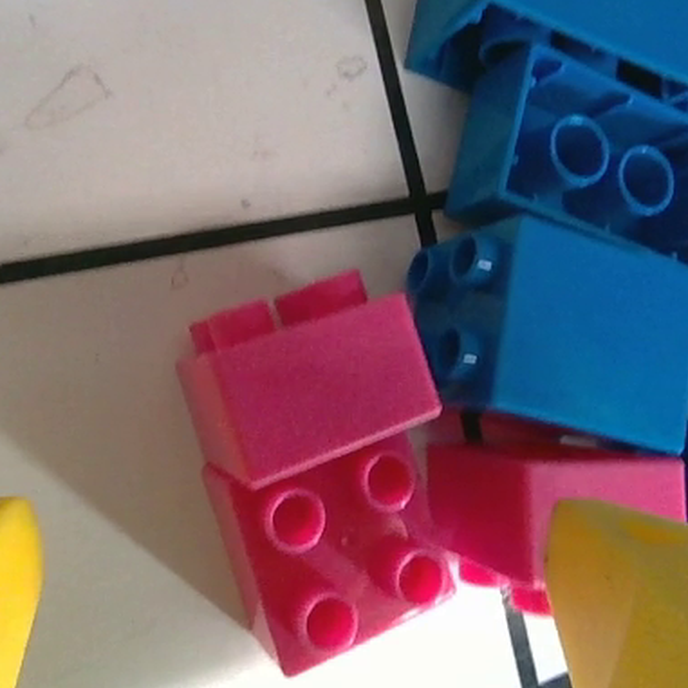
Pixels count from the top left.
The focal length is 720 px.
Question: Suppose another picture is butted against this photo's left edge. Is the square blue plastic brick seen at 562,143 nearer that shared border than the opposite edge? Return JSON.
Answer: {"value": "no"}

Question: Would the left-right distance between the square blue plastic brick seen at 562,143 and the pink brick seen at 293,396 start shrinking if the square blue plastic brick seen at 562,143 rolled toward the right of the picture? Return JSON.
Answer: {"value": "no"}

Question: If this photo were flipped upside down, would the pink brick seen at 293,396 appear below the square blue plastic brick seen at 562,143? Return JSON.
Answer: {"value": "no"}

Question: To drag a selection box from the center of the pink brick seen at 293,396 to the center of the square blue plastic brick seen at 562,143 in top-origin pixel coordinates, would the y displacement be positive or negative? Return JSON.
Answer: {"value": "negative"}

